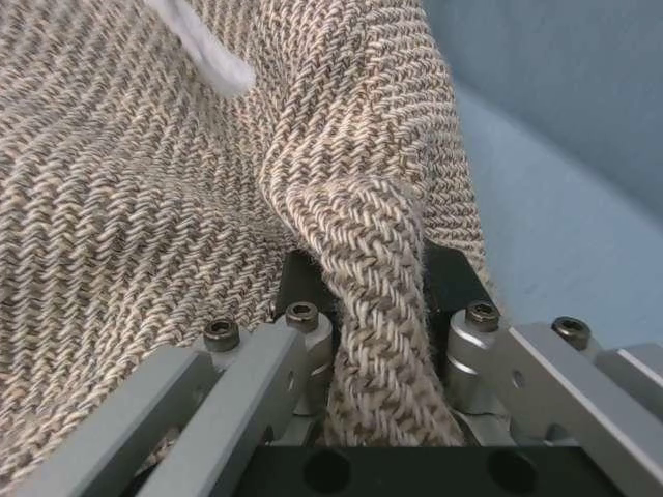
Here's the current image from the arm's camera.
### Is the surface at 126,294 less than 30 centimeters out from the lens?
Yes.

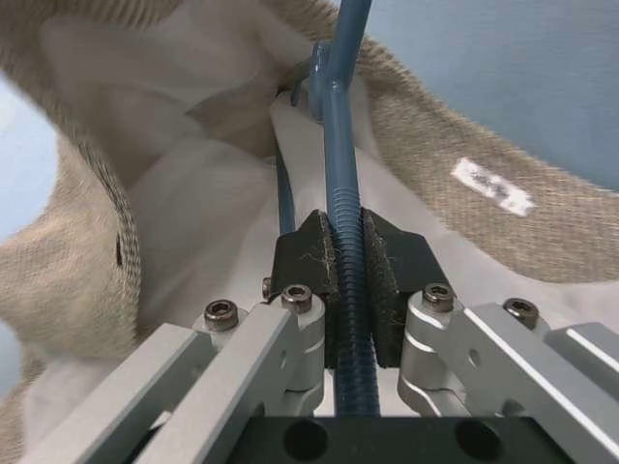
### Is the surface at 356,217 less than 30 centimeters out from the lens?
Yes.

